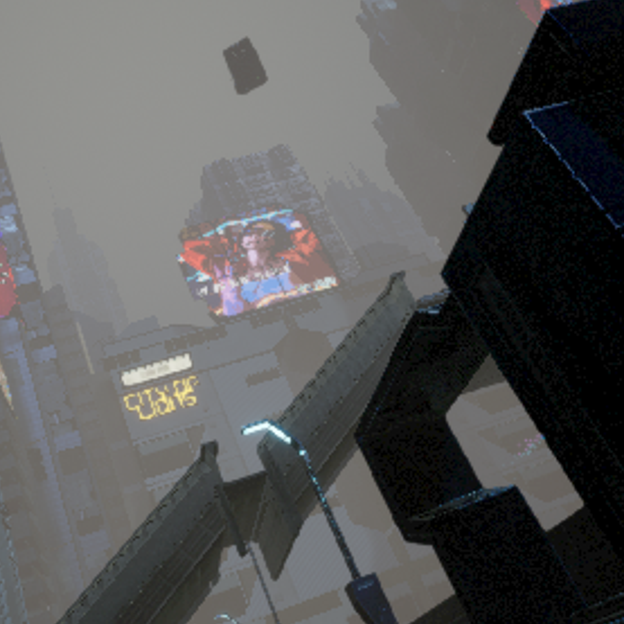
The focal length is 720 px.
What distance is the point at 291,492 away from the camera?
1718 cm

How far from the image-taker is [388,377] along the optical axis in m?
7.91

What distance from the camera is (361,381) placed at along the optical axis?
1912 centimetres

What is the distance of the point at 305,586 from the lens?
7888cm

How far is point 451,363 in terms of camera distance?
7880 millimetres

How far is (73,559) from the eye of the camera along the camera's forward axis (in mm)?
68790

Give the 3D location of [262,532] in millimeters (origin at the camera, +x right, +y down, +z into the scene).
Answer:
(-1552, 6213, 19916)

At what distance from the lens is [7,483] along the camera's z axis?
63598 millimetres

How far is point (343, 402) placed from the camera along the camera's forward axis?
1873 cm

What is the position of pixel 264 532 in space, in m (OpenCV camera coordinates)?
(-1.47, 6.11, 19.60)

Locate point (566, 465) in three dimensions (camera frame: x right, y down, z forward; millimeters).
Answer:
(1573, 1002, 4900)

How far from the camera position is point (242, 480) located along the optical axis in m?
16.2
